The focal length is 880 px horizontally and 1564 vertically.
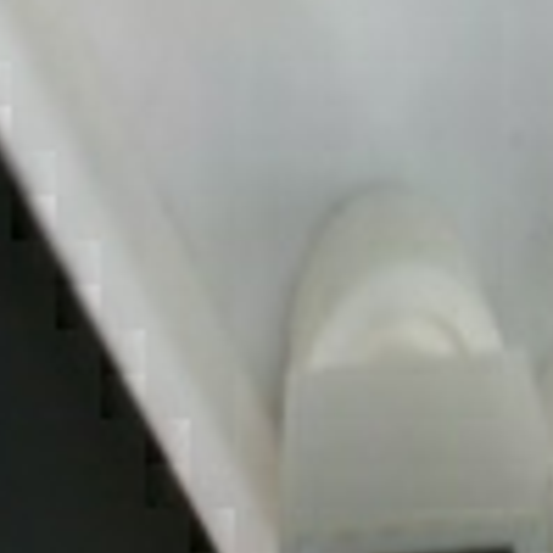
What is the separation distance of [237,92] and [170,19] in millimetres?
12

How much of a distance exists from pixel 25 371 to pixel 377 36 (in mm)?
67

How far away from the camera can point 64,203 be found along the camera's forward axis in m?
0.120

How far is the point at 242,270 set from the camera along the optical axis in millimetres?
148

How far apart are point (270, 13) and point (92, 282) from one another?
1.54 inches

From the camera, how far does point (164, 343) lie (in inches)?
4.85

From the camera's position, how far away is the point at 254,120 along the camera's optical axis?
0.144m

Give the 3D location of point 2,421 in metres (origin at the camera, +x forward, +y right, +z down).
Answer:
(0.156, -0.046, 0.014)

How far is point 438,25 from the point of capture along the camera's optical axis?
141mm

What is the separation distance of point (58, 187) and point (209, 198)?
0.032 meters

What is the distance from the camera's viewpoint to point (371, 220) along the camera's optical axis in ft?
0.465

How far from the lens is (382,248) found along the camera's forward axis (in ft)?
0.444

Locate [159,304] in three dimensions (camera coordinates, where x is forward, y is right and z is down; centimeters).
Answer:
(12.6, -1.6, 0.2)

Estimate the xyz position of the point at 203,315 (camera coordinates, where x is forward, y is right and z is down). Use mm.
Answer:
(142, -11, 3)

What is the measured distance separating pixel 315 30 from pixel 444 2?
2.1 cm

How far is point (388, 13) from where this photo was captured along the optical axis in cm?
14.1

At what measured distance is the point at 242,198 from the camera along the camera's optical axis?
146 mm
